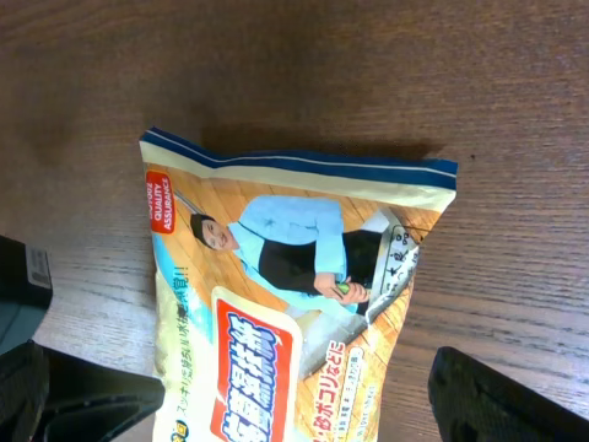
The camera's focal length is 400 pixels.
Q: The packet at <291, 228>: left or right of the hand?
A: Right
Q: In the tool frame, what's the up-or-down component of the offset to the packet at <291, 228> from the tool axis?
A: 5 mm up
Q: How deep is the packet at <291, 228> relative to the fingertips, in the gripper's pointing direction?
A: 65 mm
